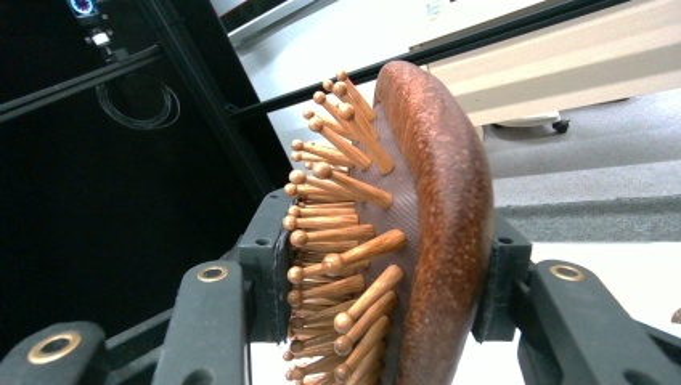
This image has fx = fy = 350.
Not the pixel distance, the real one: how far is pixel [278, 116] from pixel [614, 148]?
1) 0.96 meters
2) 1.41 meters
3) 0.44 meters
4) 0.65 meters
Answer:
2)
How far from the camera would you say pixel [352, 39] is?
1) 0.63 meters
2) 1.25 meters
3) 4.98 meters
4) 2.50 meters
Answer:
2)
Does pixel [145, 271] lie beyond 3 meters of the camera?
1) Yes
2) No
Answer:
2)
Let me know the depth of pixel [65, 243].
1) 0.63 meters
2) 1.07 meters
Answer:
2)
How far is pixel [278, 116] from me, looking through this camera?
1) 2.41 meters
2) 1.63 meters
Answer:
2)
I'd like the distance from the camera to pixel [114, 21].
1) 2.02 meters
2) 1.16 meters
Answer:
2)
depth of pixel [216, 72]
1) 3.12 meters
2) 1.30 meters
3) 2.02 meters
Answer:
2)
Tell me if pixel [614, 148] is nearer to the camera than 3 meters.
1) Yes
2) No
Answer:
1)
